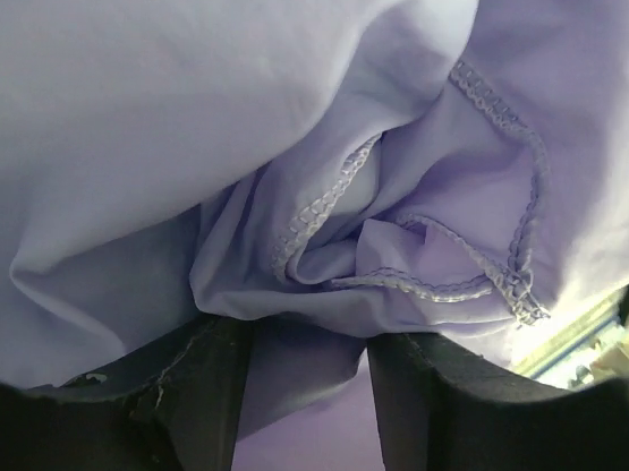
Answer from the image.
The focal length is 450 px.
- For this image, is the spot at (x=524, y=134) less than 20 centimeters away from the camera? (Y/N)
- Y
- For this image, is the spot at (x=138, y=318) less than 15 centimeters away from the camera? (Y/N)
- Y
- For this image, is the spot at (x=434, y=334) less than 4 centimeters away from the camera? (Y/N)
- N
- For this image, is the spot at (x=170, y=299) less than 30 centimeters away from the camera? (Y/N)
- Y
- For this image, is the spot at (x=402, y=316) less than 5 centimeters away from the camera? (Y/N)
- N
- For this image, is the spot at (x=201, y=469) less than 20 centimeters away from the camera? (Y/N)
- Y
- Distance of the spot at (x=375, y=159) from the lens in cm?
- 11.2 centimeters
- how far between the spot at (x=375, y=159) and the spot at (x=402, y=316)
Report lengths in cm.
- 3.9 centimeters
